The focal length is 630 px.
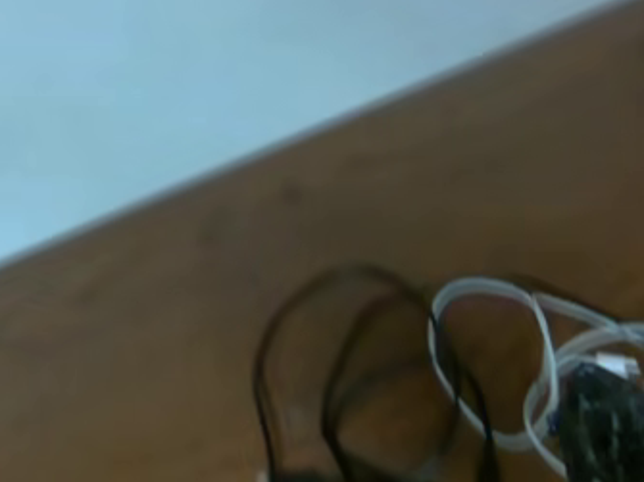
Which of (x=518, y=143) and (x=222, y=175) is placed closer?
(x=518, y=143)

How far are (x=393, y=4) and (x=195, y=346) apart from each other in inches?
15.20

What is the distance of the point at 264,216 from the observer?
61.8 cm

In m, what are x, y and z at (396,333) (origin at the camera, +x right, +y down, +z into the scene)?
(0.056, 0.071, 0.502)

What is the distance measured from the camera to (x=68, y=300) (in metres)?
0.593

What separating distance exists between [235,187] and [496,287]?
0.933 feet

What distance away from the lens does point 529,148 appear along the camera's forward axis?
0.609 m

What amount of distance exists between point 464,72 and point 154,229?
380 millimetres

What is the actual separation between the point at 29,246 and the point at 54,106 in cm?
17.7

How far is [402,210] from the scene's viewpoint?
0.587 metres

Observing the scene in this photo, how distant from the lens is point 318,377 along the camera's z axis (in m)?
0.489

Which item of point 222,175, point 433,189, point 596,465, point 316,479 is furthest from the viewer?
point 222,175

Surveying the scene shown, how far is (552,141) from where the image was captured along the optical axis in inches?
24.04

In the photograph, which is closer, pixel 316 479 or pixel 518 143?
pixel 316 479

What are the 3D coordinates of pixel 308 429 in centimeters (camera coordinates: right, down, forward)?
(-1.1, 13.6, 46.1)

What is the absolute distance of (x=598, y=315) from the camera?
1.569 feet

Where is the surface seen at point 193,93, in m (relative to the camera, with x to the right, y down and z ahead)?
(-0.128, -0.147, 0.604)

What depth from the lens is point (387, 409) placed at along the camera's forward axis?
0.461 meters

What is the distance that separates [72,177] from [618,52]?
0.574m

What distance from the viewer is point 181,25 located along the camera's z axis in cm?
55.5

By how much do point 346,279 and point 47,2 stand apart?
1.144 ft

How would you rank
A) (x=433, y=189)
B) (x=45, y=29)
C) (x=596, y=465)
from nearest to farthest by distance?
(x=596, y=465) < (x=45, y=29) < (x=433, y=189)

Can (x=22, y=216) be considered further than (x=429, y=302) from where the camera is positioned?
Yes
